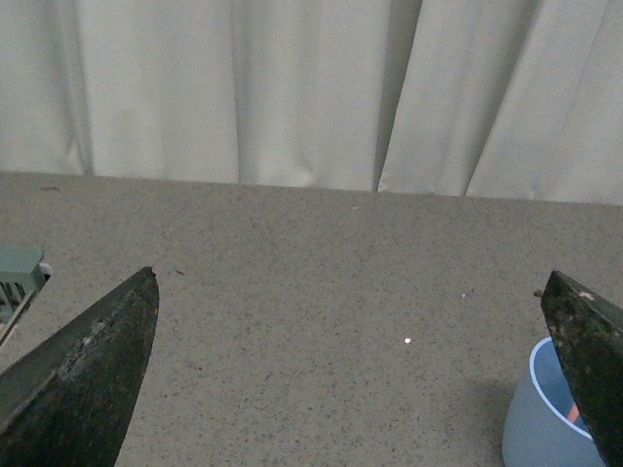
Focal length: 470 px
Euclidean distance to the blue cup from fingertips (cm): 26.8
